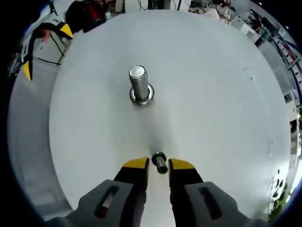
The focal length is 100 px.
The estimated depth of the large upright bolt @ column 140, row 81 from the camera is 0.098 metres.
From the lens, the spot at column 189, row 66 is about 0.177 metres away.
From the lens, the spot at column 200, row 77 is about 0.171 metres away.
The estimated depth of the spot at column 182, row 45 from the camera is 0.195 metres.
